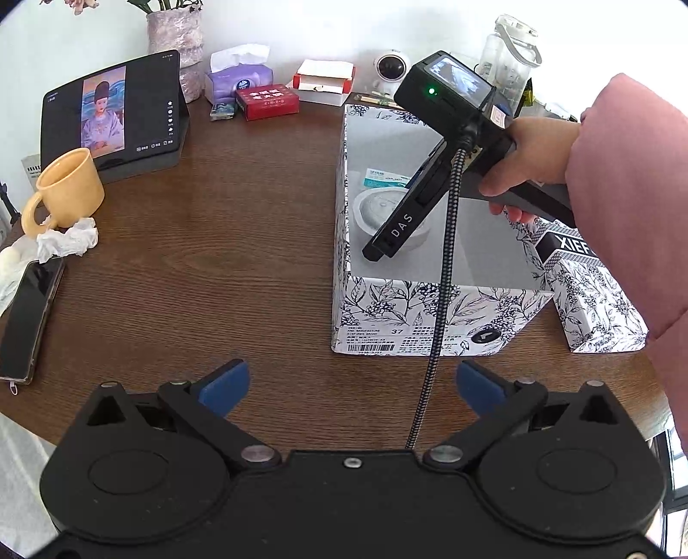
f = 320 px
The spot at <149, 198> — depth in centimetres? Digits only.
Answer: 35.5
When you look at this picture and think about how far things are from the camera, which would you say is nearer, the spot at <477, 230> or the spot at <571, 421>?
Answer: spot at <571, 421>
Distance from the spot at <571, 421> to the spot at <156, 421> in centimetres? Digits only.
Answer: 11.7
distance from camera to the spot at <173, 161> in centimetres? Digits only.
Answer: 40.7
Next: the spot at <77, 230> or the spot at <156, 421>, which is closer to the camera?
Answer: spot at <156, 421>
